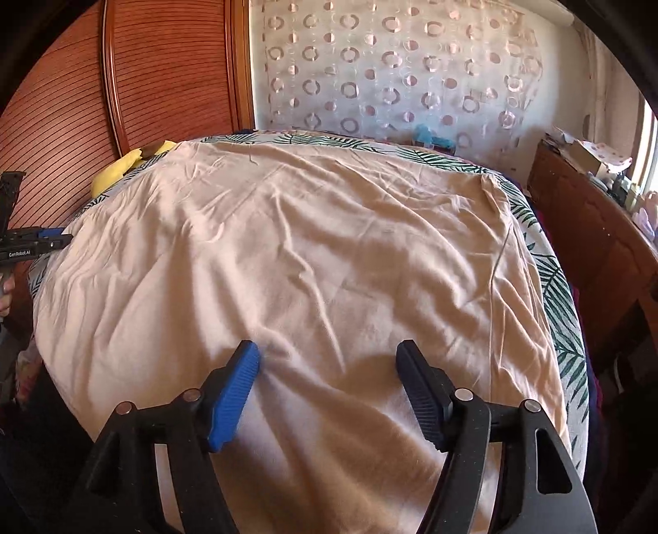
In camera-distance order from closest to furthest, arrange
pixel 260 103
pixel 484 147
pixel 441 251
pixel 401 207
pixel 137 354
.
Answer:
pixel 137 354 < pixel 441 251 < pixel 401 207 < pixel 484 147 < pixel 260 103

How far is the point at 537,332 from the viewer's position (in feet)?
0.350

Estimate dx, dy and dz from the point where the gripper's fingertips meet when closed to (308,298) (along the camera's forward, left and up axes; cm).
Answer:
(1.2, 1.3, 2.6)

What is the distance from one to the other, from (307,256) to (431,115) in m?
1.863

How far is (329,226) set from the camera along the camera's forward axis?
0.182 metres

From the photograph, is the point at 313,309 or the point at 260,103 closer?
the point at 313,309

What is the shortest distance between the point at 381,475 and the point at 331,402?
4.0 centimetres

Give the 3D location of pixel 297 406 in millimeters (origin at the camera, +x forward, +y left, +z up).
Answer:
(101, 14, -55)

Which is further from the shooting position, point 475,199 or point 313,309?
point 475,199

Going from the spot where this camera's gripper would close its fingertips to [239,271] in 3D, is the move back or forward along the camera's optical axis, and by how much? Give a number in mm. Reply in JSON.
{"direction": "forward", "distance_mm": 29}

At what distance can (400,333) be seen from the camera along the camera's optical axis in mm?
123

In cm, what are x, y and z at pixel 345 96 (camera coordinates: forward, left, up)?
(152.3, -12.0, 135.3)

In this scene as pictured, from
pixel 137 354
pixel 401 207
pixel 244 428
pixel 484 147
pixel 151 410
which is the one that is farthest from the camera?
pixel 484 147

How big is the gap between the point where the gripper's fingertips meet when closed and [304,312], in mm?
24

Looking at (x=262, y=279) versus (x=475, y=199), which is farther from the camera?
(x=475, y=199)

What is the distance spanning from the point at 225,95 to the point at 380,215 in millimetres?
1251

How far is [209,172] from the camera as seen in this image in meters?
0.285

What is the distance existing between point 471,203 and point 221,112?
1.248 metres

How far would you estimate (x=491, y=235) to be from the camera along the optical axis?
0.546 ft

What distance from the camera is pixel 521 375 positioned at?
0.313ft

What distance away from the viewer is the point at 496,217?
182 millimetres

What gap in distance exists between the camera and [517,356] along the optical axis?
0.333 feet

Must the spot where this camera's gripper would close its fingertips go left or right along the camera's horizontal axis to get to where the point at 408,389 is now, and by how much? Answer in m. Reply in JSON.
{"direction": "right", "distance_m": 0.031}

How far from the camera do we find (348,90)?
4.866 ft

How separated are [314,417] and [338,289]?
0.238ft

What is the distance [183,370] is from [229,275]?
0.067 metres

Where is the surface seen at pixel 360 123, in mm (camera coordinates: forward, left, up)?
(1644, -234, 1180)
